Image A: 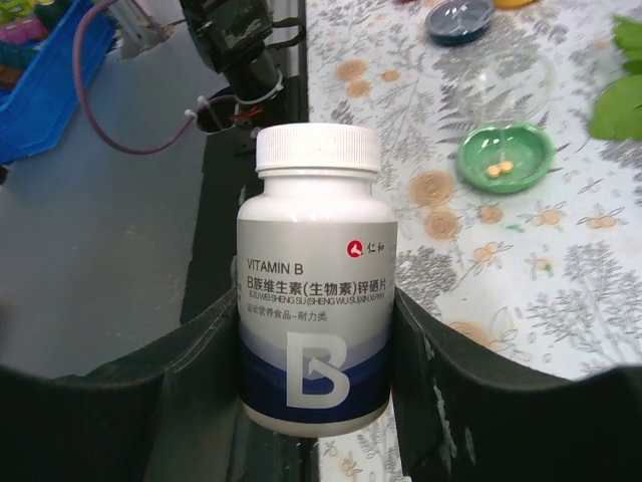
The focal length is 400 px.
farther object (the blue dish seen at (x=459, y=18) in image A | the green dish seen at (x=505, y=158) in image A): the blue dish
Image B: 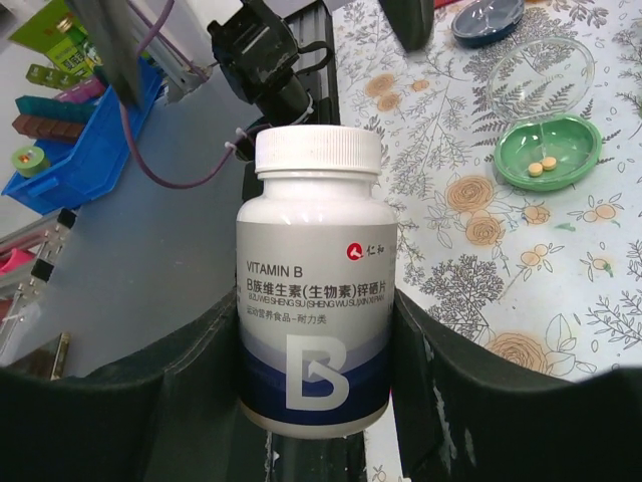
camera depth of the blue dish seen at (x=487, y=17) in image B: 43.3 centimetres
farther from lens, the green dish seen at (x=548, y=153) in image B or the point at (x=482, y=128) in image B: the point at (x=482, y=128) in image B
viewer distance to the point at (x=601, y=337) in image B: 23.8 centimetres
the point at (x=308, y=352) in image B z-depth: 10.5 centimetres
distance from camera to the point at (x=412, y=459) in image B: 10.6 centimetres
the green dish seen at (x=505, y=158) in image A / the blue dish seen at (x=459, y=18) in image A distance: 21.1 centimetres
